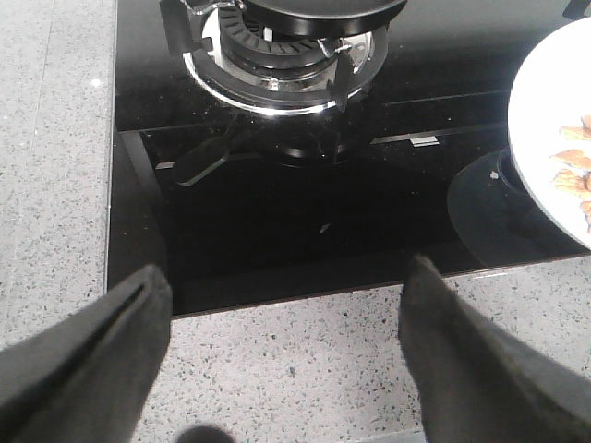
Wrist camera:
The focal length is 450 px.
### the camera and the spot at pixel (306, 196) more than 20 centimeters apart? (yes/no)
Yes

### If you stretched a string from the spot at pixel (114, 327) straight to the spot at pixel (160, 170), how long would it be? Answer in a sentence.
In the real scene, the spot at pixel (114, 327) and the spot at pixel (160, 170) are separated by 27.1 centimeters, point to point.

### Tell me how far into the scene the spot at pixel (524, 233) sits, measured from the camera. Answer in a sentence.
The camera sees the spot at pixel (524, 233) at a depth of 32.3 centimeters.

